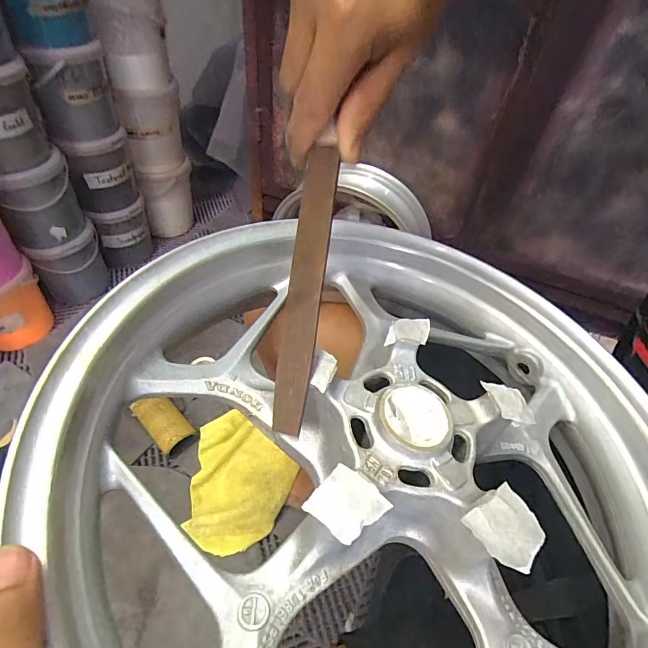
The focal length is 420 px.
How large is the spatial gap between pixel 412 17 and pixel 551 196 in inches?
32.24

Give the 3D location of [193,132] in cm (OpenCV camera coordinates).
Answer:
(-40.7, -59.4, 129.7)

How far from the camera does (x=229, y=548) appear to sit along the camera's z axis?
0.684 metres

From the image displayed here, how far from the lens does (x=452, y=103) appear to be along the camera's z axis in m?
0.842

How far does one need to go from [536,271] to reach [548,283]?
0.042 metres

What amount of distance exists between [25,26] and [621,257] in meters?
1.273

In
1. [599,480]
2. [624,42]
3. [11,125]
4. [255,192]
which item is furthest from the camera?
[255,192]

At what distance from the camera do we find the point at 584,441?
1.015 ft

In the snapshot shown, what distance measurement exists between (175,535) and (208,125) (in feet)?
4.382

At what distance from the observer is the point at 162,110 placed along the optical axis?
1051mm

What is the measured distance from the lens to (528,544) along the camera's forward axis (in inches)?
7.59

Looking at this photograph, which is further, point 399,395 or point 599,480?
point 599,480

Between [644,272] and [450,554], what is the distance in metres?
0.958

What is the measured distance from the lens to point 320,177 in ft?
0.764

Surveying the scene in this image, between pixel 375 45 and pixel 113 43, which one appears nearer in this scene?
pixel 375 45

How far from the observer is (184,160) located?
1.167 metres

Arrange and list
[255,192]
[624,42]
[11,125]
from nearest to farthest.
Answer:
[624,42] < [11,125] < [255,192]

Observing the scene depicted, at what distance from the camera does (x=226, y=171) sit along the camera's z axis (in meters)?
1.374

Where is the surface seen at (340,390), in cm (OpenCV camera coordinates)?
(1.0, 3.8, 23.9)

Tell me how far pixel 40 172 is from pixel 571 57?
104.2 centimetres

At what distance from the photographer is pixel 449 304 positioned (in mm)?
372

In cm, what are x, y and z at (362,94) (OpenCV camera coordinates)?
(2.0, -12.1, 21.9)

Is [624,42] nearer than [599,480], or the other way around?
[599,480]
